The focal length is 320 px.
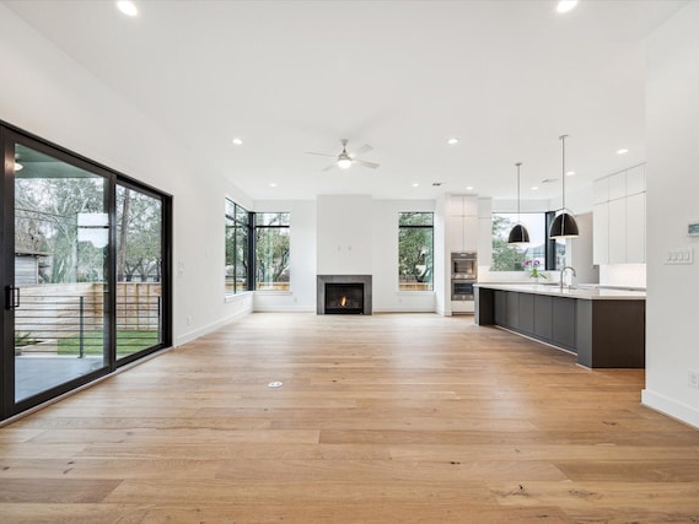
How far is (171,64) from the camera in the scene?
2892 mm

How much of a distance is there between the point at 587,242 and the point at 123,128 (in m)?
9.29

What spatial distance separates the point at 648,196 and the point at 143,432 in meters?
4.18

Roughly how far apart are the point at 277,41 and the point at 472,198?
21.9 feet

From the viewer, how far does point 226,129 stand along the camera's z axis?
4.27 metres

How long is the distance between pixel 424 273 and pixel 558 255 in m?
3.36

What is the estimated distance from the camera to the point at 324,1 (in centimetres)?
222

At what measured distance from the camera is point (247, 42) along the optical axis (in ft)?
8.58

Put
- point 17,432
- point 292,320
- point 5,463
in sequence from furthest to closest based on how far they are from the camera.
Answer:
point 292,320, point 17,432, point 5,463

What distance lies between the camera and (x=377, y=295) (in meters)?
8.62

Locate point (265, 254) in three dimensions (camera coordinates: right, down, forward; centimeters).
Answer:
(-227, -20, 869)

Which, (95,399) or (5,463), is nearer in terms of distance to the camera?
(5,463)

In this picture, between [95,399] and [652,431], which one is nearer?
[652,431]

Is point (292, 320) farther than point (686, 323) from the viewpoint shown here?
Yes

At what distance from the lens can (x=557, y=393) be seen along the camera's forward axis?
294 cm

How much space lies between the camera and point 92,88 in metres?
3.04

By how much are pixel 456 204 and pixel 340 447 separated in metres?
7.18

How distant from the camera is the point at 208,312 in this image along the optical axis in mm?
5684

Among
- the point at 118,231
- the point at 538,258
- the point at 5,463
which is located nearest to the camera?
the point at 5,463

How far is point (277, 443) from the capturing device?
80.3 inches

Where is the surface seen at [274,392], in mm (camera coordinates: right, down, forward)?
(-684, 1184, 2917)

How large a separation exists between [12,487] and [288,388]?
1809 mm

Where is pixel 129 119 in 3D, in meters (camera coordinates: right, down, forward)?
(-2.48, -1.60, 3.58)
